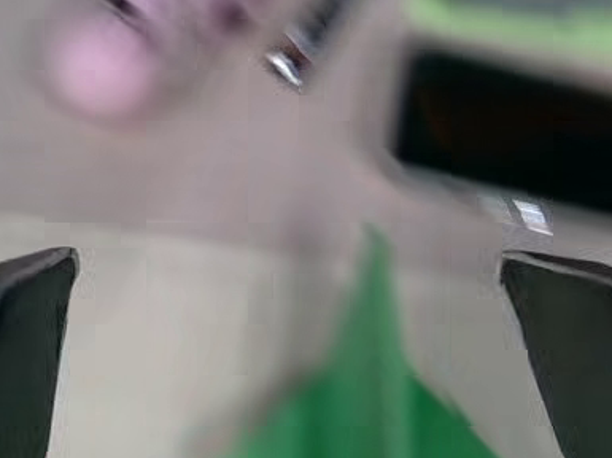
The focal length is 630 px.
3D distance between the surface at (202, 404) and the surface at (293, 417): 1 in.
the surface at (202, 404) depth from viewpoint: 7 in.
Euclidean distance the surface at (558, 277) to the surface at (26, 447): 3 in.
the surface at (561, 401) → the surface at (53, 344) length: 3 in.
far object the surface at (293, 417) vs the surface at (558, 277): The surface at (293, 417).
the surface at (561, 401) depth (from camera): 4 in.
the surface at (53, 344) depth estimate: 4 in.
